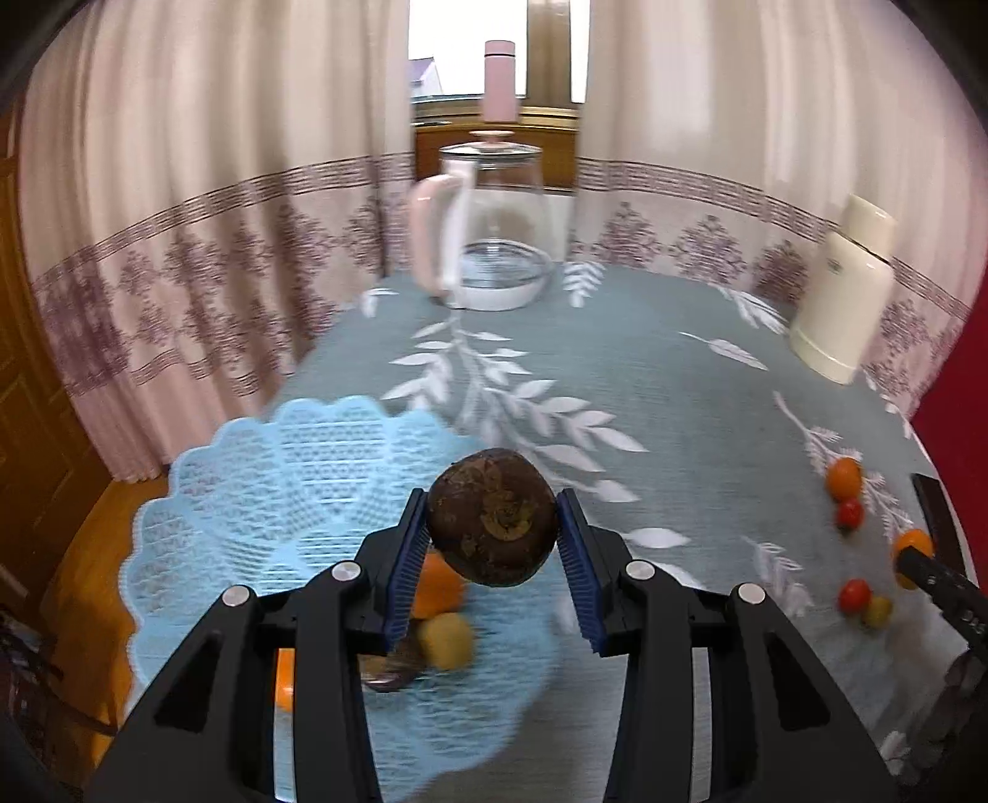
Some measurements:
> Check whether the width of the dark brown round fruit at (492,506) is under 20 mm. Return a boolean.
false
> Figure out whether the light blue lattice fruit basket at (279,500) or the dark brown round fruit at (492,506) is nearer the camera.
It's the dark brown round fruit.
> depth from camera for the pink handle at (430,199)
The depth is 320 mm.
